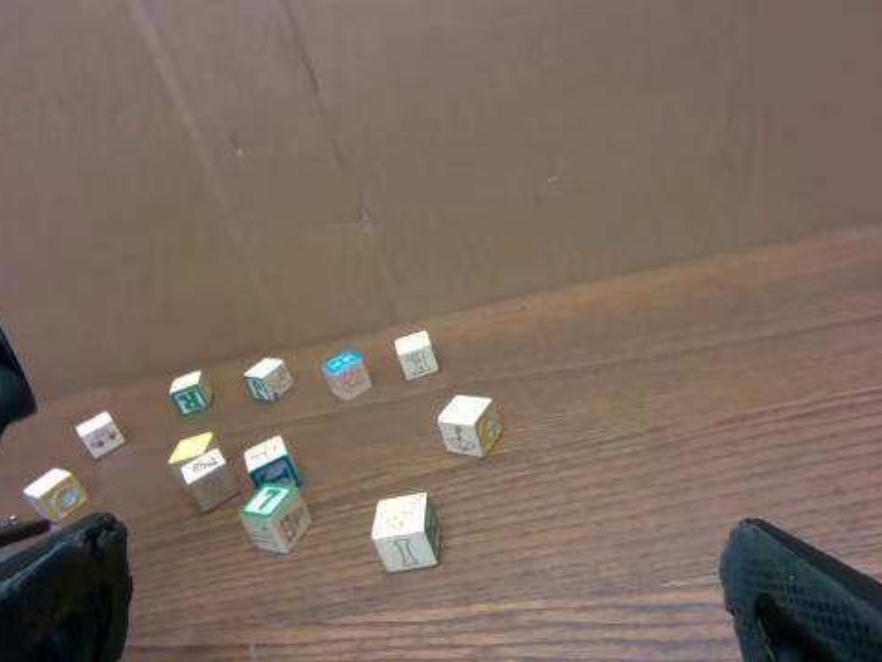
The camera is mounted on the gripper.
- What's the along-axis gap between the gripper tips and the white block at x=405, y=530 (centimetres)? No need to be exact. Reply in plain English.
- Counting only the direction the gripper points, the white block at x=405, y=530 is ahead of the jaw tips by 18cm.
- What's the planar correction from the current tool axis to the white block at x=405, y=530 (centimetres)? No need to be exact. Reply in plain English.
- To line the gripper up with the white block at x=405, y=530 in its own frame, it should move 2cm left and 16cm down.
